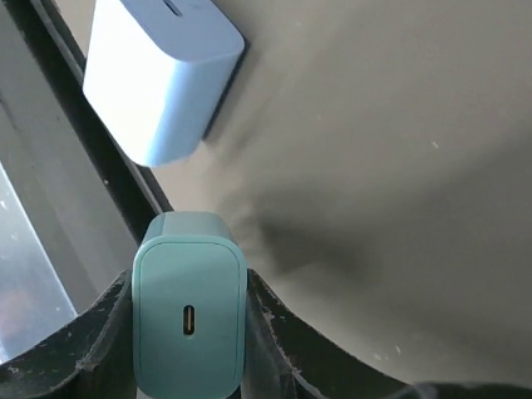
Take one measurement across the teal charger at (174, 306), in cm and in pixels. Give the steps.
Physical size ~ 2.7 cm
Edges: (133, 306), (245, 306)
Size in pixels = 245 - 133 = 112 px
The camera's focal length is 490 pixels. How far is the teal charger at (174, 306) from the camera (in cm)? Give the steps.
Depth = focal length * physical size / size in pixels = 490 * 2.7 / 112 = 11.8 cm
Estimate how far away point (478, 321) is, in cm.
10.8
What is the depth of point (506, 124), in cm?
9.0
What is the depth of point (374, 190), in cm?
11.8
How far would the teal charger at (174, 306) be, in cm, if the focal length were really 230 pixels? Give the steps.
Depth = focal length * physical size / size in pixels = 230 * 2.7 / 112 = 5.5 cm
